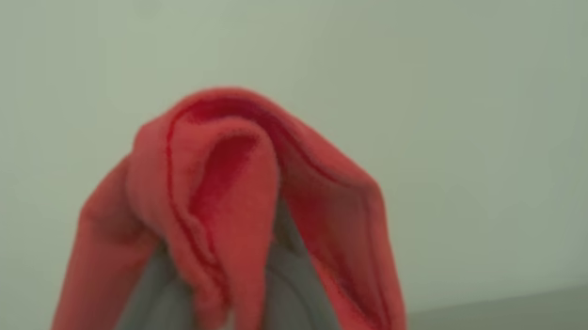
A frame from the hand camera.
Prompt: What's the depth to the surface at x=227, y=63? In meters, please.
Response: 0.545 meters

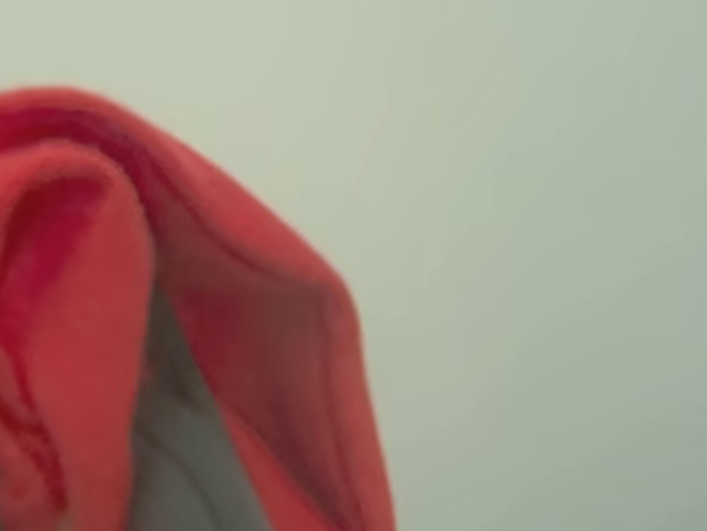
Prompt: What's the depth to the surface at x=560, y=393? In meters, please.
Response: 0.566 meters

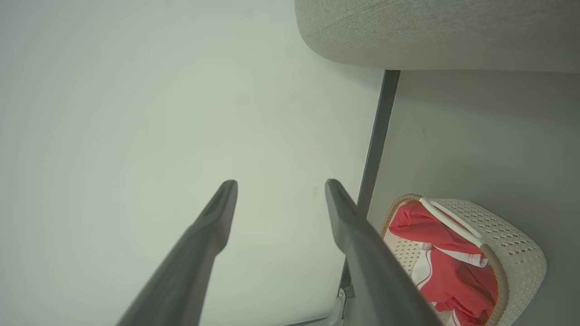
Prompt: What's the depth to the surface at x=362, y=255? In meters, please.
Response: 0.073 meters

